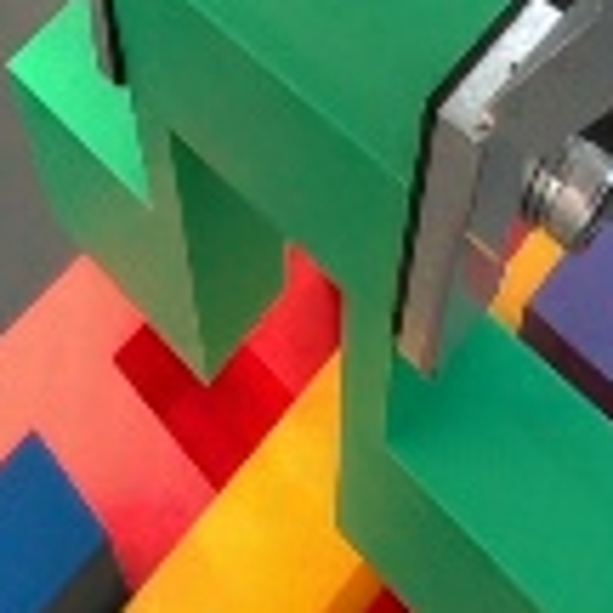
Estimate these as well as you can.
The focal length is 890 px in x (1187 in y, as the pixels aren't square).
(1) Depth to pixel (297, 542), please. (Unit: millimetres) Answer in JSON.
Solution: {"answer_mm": 230}
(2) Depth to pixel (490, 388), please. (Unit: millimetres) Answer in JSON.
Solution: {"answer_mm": 168}
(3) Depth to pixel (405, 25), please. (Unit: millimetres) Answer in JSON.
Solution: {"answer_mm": 130}
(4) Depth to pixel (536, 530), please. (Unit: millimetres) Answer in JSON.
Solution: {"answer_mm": 157}
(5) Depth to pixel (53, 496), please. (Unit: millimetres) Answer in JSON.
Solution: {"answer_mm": 207}
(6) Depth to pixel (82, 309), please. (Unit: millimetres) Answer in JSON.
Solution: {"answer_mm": 294}
